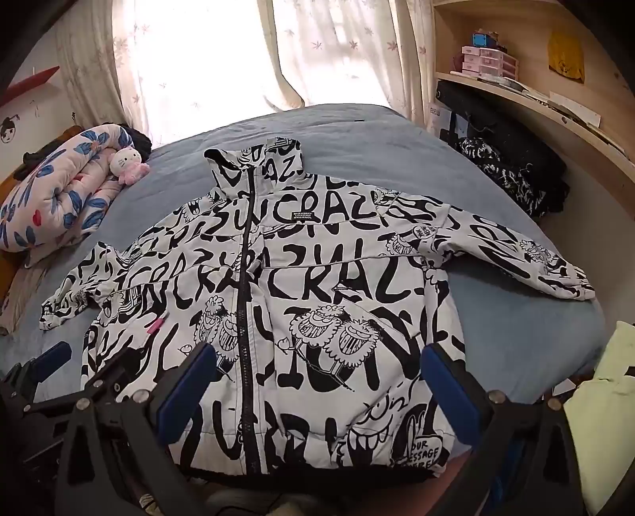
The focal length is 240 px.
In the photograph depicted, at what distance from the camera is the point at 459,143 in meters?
0.94

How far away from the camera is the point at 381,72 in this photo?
39.47 inches

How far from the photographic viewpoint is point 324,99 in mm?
1145

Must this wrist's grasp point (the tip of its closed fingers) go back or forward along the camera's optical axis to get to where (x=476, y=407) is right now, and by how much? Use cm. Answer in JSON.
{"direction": "back", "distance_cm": 7.0}

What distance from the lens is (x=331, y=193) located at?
526 millimetres

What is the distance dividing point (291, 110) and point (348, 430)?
4.668 ft

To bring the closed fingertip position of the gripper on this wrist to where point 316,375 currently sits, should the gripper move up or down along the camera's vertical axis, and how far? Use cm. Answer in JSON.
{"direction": "down", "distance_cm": 6.7}

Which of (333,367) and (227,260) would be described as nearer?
(333,367)

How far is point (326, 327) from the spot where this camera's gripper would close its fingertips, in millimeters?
140

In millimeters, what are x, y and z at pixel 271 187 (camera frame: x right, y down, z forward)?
(-119, -209, 568)

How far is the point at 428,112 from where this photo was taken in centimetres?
114.9

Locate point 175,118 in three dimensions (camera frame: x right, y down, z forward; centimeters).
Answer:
(-87.1, -92.3, 105.1)

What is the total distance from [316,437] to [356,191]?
1.583 ft

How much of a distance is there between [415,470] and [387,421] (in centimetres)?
6.0

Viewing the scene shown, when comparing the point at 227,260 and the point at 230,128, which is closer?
the point at 227,260

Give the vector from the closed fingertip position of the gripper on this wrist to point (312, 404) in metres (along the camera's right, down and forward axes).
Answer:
(-0.008, 0.089, 0.076)

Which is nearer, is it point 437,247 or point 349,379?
point 349,379

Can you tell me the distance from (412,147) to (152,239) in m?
0.80

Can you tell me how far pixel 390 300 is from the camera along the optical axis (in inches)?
12.50

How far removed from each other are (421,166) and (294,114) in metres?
0.83

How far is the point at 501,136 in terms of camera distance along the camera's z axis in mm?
681

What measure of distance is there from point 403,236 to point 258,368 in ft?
1.00

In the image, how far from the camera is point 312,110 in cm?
107.5

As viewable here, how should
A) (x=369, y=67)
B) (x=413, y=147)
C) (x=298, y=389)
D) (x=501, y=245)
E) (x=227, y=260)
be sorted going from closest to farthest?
(x=298, y=389), (x=501, y=245), (x=227, y=260), (x=413, y=147), (x=369, y=67)

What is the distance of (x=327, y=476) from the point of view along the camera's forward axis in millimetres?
162

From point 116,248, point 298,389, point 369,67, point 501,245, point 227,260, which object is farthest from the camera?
point 369,67

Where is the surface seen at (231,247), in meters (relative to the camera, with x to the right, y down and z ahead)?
(-0.172, -0.049, 0.451)
